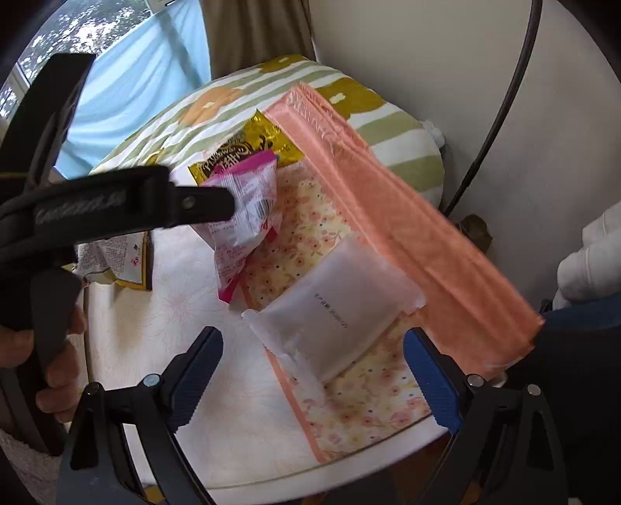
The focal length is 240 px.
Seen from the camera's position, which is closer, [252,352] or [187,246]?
[252,352]

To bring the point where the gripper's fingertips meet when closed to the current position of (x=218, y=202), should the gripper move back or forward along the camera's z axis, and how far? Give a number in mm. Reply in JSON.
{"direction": "back", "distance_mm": 25}

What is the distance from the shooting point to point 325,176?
235 mm

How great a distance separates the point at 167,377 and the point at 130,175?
7.4 centimetres

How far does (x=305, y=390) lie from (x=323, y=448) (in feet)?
0.16

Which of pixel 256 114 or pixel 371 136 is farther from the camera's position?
pixel 371 136

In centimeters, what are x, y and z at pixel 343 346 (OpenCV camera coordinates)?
(2.0, 5.0, 14.2)

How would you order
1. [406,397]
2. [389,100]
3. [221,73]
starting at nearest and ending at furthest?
[406,397] < [389,100] < [221,73]

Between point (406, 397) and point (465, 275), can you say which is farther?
point (406, 397)

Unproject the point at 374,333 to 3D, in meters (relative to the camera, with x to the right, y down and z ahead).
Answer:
(0.041, 0.045, 0.147)

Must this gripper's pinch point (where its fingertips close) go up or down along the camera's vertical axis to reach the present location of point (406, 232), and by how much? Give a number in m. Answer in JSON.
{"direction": "up", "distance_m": 0.057}

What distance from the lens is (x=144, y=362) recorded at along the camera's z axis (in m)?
0.19

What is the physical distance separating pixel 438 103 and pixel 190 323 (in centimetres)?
80.5

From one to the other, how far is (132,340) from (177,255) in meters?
0.11

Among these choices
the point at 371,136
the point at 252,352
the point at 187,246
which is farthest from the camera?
the point at 371,136

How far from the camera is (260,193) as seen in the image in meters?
0.18

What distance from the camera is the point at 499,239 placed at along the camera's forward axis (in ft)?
1.85

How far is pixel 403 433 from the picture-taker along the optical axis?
0.12 meters

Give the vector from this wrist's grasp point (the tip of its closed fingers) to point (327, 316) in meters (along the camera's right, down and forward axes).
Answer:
(0.009, -0.005, 0.017)

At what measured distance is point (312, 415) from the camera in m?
0.15

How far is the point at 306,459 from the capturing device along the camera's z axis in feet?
0.44

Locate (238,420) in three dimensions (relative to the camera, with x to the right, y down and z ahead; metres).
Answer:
(-0.059, 0.126, 0.157)

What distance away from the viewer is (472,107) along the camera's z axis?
415 millimetres

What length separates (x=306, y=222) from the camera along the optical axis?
21.7 cm

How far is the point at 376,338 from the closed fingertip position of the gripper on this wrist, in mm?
60

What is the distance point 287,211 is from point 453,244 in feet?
0.52

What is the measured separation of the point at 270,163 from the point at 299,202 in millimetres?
49
